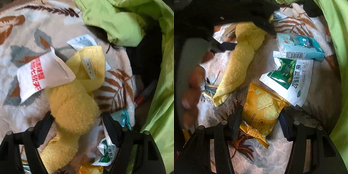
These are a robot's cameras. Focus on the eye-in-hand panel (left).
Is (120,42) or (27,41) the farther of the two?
(120,42)

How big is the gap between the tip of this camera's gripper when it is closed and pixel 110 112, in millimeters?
62

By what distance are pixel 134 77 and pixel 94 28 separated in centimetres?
17.1

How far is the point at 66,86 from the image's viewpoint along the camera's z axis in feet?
0.264

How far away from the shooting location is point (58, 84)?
8.1cm

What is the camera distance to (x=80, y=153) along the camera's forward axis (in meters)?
0.110

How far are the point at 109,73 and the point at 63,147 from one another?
15.1 cm

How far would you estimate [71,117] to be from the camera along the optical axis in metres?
0.075

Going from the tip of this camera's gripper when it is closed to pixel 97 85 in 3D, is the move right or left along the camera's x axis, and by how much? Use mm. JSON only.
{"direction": "right", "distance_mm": 30}

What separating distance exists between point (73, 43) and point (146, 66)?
18.5cm

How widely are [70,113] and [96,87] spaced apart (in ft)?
0.195

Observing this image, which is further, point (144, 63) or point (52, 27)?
point (144, 63)

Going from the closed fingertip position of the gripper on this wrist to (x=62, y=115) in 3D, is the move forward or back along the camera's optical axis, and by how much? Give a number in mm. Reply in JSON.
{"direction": "back", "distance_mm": 52}

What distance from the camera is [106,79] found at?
15.9 centimetres

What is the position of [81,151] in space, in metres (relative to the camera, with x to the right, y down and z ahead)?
(-0.006, 0.112, 0.112)

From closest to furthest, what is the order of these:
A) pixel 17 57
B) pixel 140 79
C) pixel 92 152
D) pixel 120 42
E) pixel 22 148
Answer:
pixel 22 148
pixel 17 57
pixel 92 152
pixel 120 42
pixel 140 79

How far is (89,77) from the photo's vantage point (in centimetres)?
12.0

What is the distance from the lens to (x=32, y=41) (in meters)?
0.112

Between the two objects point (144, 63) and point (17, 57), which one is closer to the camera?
point (17, 57)

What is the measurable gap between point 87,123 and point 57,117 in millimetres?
32

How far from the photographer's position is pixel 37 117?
96 mm

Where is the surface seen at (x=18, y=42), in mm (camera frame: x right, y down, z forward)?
(-123, -86, 96)

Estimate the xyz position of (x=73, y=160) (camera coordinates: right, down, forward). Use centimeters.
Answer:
(-2.0, 12.9, 10.1)

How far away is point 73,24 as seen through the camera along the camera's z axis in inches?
6.38

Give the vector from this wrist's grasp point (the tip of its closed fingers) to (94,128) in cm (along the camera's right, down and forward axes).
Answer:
(2.7, 3.2, 0.2)

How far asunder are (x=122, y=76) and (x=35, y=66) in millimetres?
170

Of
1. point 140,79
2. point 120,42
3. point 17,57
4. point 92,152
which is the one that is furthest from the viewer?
point 140,79
